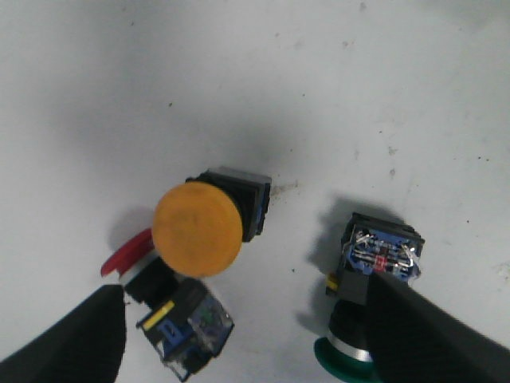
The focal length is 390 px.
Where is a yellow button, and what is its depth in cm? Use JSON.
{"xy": [197, 227], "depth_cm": 16.5}
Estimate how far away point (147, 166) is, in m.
0.246
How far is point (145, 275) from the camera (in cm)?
22.0
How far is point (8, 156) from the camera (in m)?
0.267
